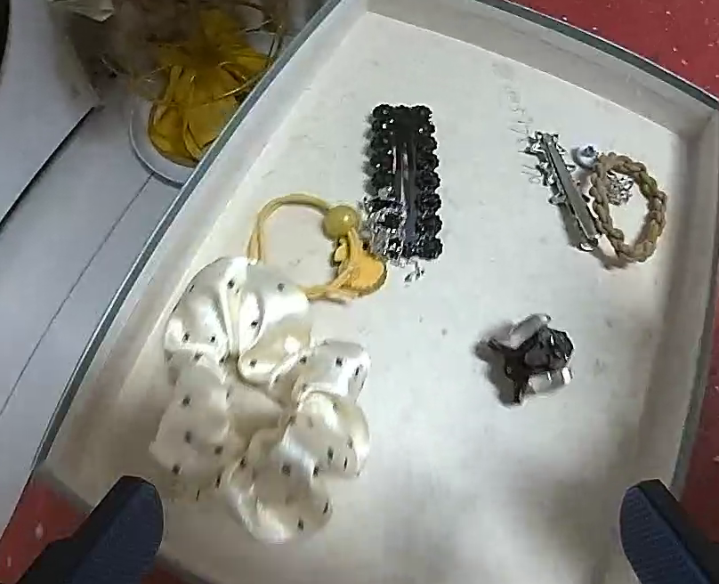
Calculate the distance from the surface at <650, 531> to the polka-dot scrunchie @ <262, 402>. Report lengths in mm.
Roughly 127 mm.
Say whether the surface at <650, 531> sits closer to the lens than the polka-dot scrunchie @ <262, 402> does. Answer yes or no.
yes
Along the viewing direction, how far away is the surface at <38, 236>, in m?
Around 0.875 m.
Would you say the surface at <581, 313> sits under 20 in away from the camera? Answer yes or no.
yes
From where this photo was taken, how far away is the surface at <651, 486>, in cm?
I'd estimate 9.7 cm.
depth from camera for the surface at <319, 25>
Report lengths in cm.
About 24.8 cm from the camera.
